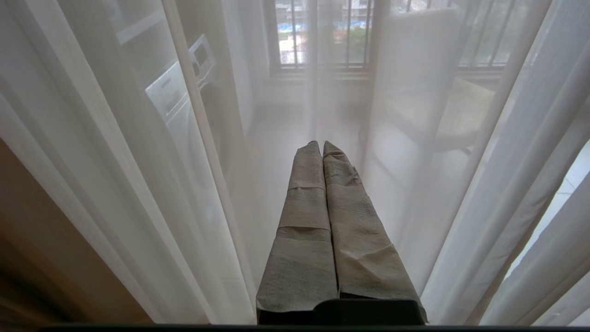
measured depth of the spot at (34, 296):
33 inches
